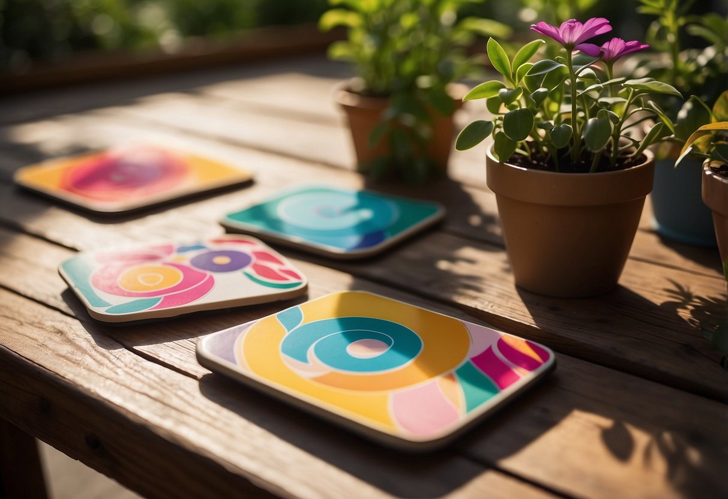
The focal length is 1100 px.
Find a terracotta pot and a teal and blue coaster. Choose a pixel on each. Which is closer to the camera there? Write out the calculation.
Terracotta pot: pixel (569, 224), depth ≈ 45.3 cm
Teal and blue coaster: pixel (335, 219), depth ≈ 56.3 cm
Compare the depths: 45.3 < 56.3
Closer: terracotta pot
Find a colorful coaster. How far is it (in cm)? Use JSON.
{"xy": [381, 364], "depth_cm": 41.0}
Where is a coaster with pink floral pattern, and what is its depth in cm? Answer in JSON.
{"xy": [180, 277], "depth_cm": 48.4}
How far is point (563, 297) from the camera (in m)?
0.473
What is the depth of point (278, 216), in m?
0.564
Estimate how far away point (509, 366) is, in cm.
40.8
